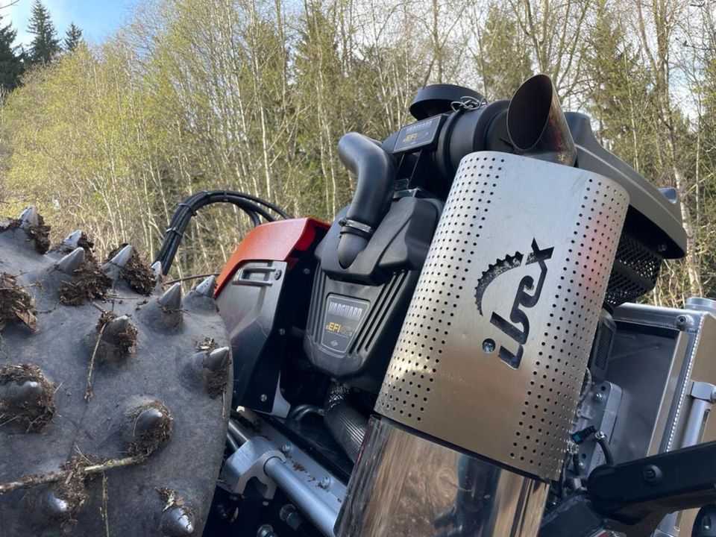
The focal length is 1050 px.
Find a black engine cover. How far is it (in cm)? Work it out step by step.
Location: (368, 294)
Edge pixels: (330, 374), (414, 198)
Span in the image = √((414 − 330)² + (374 − 198)²) = 195 px
True span ≈ 24.6 cm
Distance from the camera = focal length × true span / span in the image = 1050 × 24.6 / 195 = 132.5 cm
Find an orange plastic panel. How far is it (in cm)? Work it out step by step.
Location: (273, 245)
Edge pixels: (216, 282), (325, 222)
Span in the image = √((325 − 216)² + (282 − 222)²) = 124 px
True span ≈ 19.5 cm
Distance from the camera = focal length × true span / span in the image = 1050 × 19.5 / 124 = 165.1 cm
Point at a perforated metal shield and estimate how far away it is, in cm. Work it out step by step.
Location: (508, 310)
Edge pixels: (468, 449), (548, 162)
Span in the image = √((548 − 468)² + (449 − 162)²) = 298 px
True span ≈ 30.4 cm
Distance from the camera = focal length × true span / span in the image = 1050 × 30.4 / 298 = 107.1 cm
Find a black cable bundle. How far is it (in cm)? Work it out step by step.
Location: (203, 201)
Edge pixels: (154, 259), (269, 202)
Span in the image = √((269 − 154)² + (259 − 202)²) = 128 px
True span ≈ 22.4 cm
Distance from the camera = focal length × true span / span in the image = 1050 × 22.4 / 128 = 183.8 cm
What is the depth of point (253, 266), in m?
1.684
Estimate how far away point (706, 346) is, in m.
1.397
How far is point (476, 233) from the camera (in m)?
1.098
